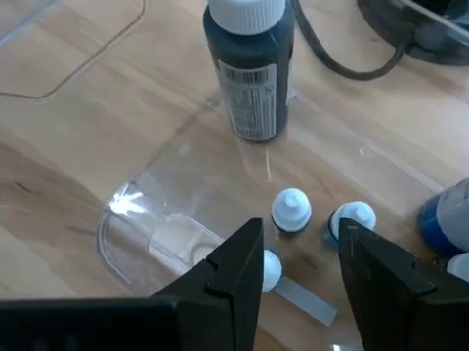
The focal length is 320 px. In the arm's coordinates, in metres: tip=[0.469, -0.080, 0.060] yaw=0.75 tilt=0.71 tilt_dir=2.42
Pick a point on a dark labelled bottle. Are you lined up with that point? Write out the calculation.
Dark labelled bottle: at (247, 24)
Going straight down, the gripper lands at: (303, 250)
Offset right in the image ≈ -0.016 m
Offset up in the image ≈ 0.065 m
Image right, in the arm's axes = (cos(yaw), sin(yaw)) = (cos(0.75), sin(0.75)) = (0.732, 0.682)
Image up, in the arm's axes = (-sin(yaw), cos(yaw)) = (-0.682, 0.732)
Move = offset right * image right + offset up * image up = -0.016 * (0.732, 0.682) + 0.065 * (-0.682, 0.732) = (-0.056, 0.037) m
New position = tip + move = (0.469, -0.080) + (-0.056, 0.037) = (0.413, -0.043) m
Length of the move = sqrt((-0.056)^2 + 0.037^2) = 0.067 m
Lined up (within 0.02 m)? 0.067 >= 0.02, so no
